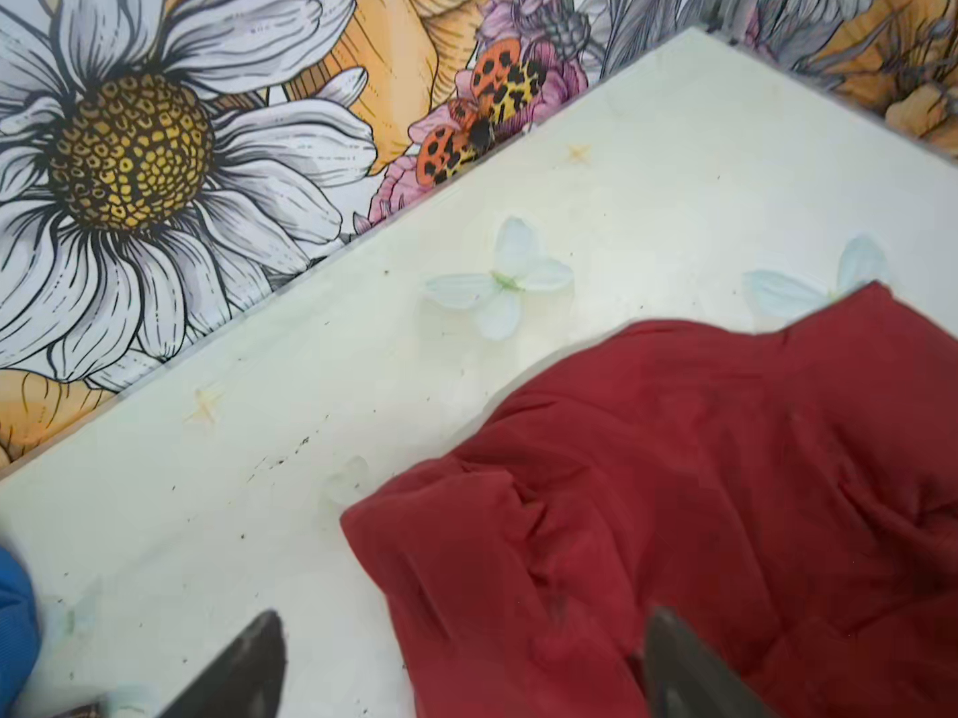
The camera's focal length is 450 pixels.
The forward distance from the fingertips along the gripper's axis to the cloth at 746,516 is 14.6 cm.
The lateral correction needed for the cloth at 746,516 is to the right.
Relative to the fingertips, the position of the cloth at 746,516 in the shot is higher.
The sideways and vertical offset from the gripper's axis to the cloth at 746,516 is 17.0 cm to the right and 10.2 cm down.
